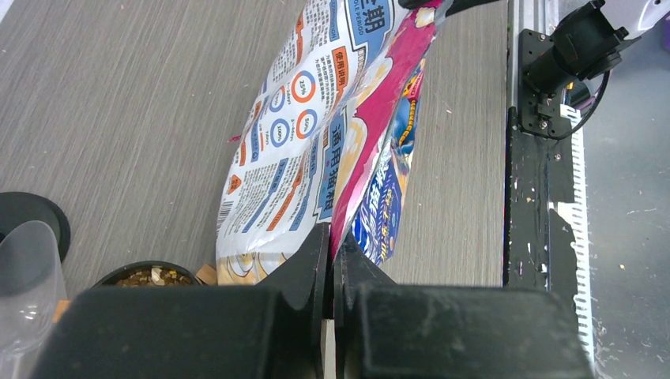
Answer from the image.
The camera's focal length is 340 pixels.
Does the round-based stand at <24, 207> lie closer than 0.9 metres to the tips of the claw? yes
